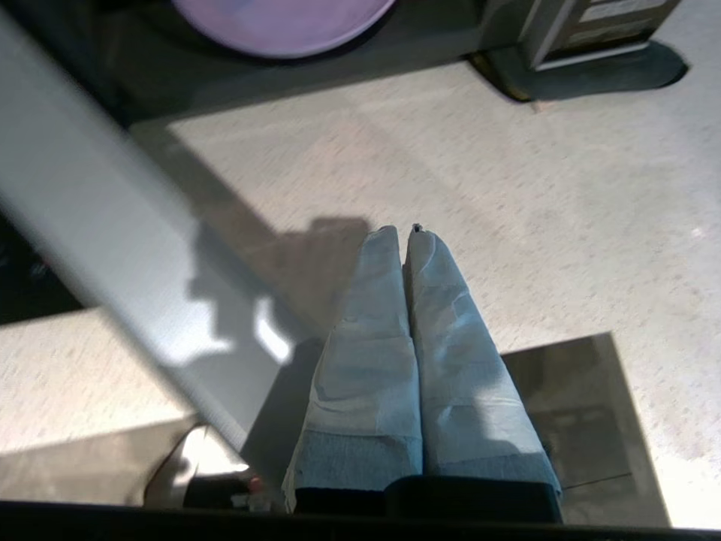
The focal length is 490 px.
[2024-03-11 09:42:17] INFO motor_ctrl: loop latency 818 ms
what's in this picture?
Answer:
a gripper with two fingers wrapped in light blue material points over a pale speckled surface, with a grey bar on the left and a round purple object at the top.
What is the depth value of the point at (545, 188), in inches?
Answer:
16.3 inches
Length of the straight line joining point (203, 462) and the point at (545, 188), in inches?
Answer:
14.1 inches
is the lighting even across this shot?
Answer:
no, there are bright patches and strong dark shadows.
Compute the depth of point (517, 77) in camera coordinates. Answer in inches.
Answer:
16.7 inches
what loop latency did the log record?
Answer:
the log recorded a loop latency of 818 ms.
Where along the depth axis is point (706, 397), counting from the camera, in inches?
Answer:
15.0 inches
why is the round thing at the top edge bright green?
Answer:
it's not green, it's pinkish purple.
